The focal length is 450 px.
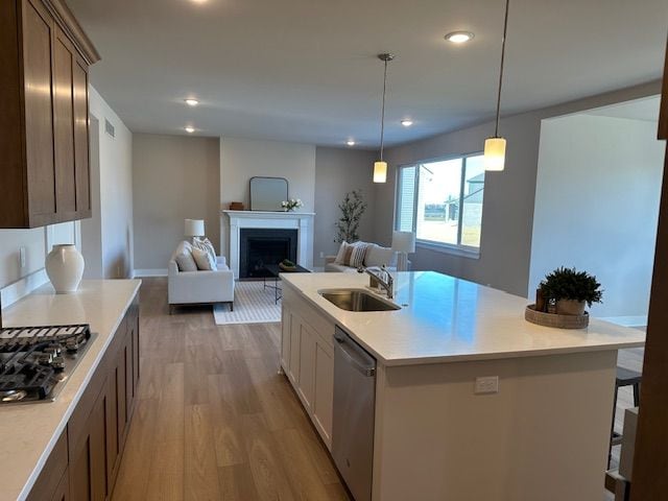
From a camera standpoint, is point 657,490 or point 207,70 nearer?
point 657,490

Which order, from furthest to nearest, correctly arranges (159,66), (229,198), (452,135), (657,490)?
(229,198) > (452,135) > (159,66) > (657,490)

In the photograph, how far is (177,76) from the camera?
4195mm

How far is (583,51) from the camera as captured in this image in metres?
3.28

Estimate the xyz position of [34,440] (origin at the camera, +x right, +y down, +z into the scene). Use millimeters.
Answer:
(-747, 476, 1119)

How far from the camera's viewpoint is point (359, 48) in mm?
3336

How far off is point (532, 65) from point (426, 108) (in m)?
1.76

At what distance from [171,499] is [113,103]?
4820 millimetres

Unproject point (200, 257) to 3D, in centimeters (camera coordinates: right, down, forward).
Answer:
(-172, 9, 580)

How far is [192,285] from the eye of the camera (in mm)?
5590

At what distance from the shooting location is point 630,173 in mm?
5590

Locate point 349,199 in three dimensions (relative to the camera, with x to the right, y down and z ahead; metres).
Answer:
(0.32, -1.06, 9.37)

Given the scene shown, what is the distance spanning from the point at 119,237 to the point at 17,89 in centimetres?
520

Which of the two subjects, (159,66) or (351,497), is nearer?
(351,497)

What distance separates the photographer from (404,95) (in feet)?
15.5

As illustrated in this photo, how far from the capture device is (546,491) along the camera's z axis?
2031 millimetres

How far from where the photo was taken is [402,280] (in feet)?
11.9

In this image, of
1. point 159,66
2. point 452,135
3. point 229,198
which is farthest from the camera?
point 229,198

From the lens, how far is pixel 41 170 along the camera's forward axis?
1.90 metres

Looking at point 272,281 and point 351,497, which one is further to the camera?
point 272,281

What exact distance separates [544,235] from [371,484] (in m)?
4.34

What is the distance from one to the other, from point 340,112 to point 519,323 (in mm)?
4004

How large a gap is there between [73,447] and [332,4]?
253 cm
